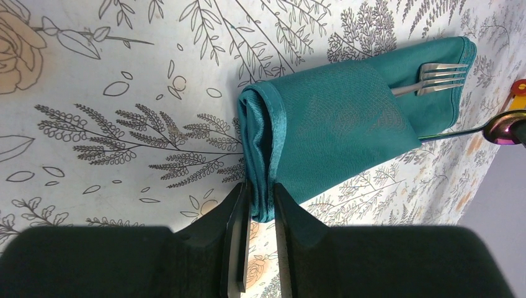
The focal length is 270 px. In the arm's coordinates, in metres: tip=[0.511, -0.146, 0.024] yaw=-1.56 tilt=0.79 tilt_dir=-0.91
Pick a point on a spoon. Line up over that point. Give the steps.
Spoon: pixel (497, 128)
Where the gripper would land: (260, 185)
Offset right in the picture ≈ 0.254 m
Offset up in the picture ≈ -0.007 m, after correcting for the viewing angle (in raw pixels, the point is above the landing spot)
Picture right, in the arm's axes = (cos(yaw), sin(yaw)) = (cos(-1.56), sin(-1.56)) = (0.011, -1.000)
Picture up, in the arm's axes = (-sin(yaw), cos(yaw)) = (1.000, 0.011)
Move = offset right × picture right + offset up × picture up = 0.254 × (0.011, -1.000) + (-0.007) × (1.000, 0.011) = (-0.004, -0.254) m
New position = tip + move = (0.511, -0.146) + (-0.004, -0.254) = (0.507, -0.400) m
Distance to move = √((-0.004)² + (-0.254)²) = 0.254 m
Lined up before moving (within 0.02 m)? 0.254 ≥ 0.02, so no
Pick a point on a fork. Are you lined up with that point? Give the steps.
Fork: pixel (430, 84)
Where the gripper would land: (260, 185)
Offset right in the picture ≈ 0.176 m
Offset up in the picture ≈ 0.038 m
Picture right, in the arm's axes = (cos(yaw), sin(yaw)) = (cos(-1.56), sin(-1.56)) = (0.011, -1.000)
Picture up, in the arm's axes = (-sin(yaw), cos(yaw)) = (1.000, 0.011)
Move = offset right × picture right + offset up × picture up = 0.176 × (0.011, -1.000) + 0.038 × (1.000, 0.011) = (0.040, -0.176) m
New position = tip + move = (0.511, -0.146) + (0.040, -0.176) = (0.551, -0.322) m
Distance to move = √(0.040² + (-0.176)²) = 0.180 m
Lined up (within 0.02 m)? 0.180 ≥ 0.02, so no
